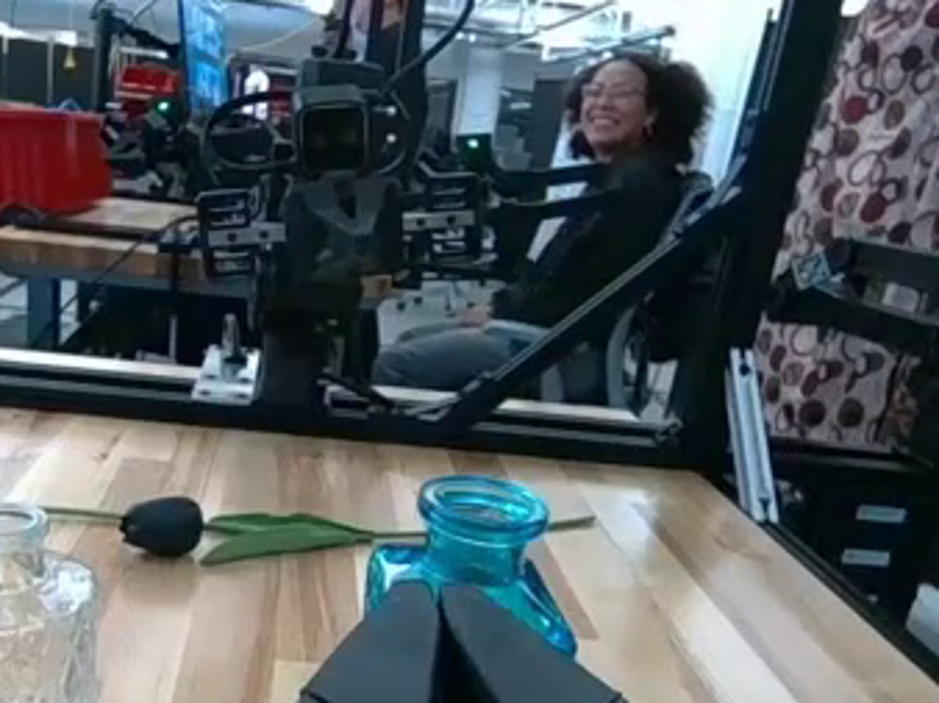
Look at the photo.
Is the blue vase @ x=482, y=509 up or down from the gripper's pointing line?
Down.
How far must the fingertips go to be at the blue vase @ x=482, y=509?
Approx. 20.0cm.
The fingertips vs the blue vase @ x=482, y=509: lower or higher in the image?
Lower.
